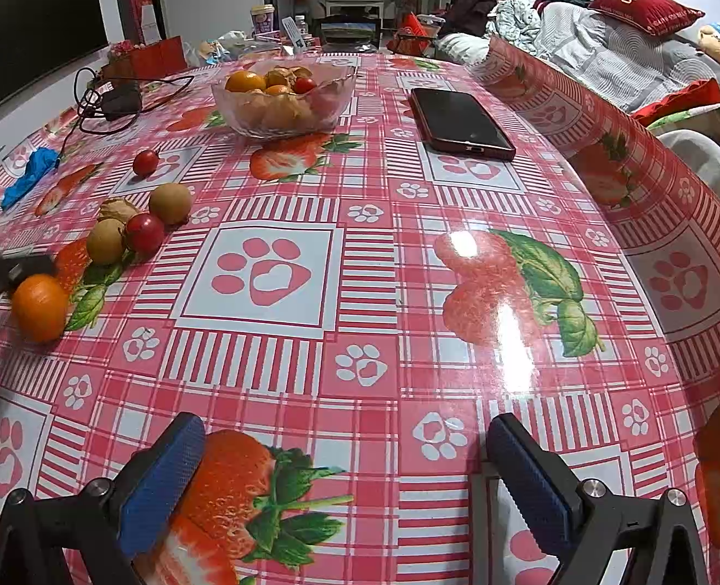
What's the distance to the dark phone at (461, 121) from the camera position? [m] That's 0.268 meters.
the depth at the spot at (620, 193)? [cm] It's roughly 20.0 centimeters from the lens.
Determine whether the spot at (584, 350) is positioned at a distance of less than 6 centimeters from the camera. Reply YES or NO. NO
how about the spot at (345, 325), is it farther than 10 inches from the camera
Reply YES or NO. NO
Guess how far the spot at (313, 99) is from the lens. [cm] It's 22.5 centimeters away.
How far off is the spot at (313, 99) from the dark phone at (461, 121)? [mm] Estimated: 133 millimeters.
